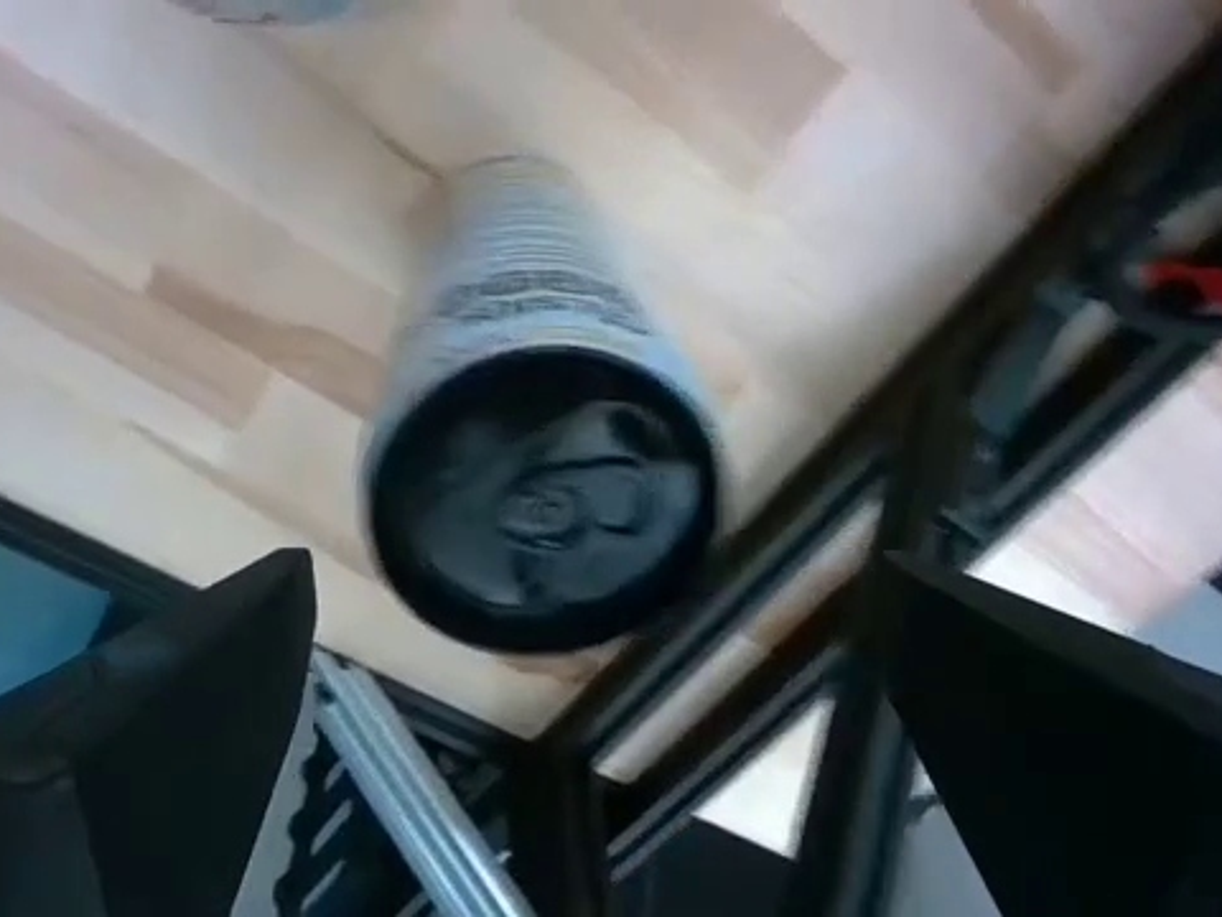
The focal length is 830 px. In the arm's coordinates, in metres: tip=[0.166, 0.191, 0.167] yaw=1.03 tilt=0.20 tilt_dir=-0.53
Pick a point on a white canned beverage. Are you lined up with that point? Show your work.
White canned beverage: pixel (540, 467)
Going straight down, the gripper lands at: (598, 471)
Offset right in the image ≈ -0.009 m
Offset up in the image ≈ 0.000 m
Image right, in the arm's axes = (cos(yaw), sin(yaw)) = (cos(1.03), sin(1.03)) = (0.515, 0.857)
Image up, in the arm's axes = (-sin(yaw), cos(yaw)) = (-0.857, 0.515)
Move = offset right × image right + offset up × image up = -0.009 × (0.515, 0.857) + 0.000 × (-0.857, 0.515) = (-0.005, -0.008) m
Goal = tip + move = (0.166, 0.191) + (-0.005, -0.008) = (0.161, 0.183) m
Length of the move = √((-0.005)² + (-0.008)²) = 0.009 m
Lined up (within 0.02 m)? 0.009 < 0.02, so yes
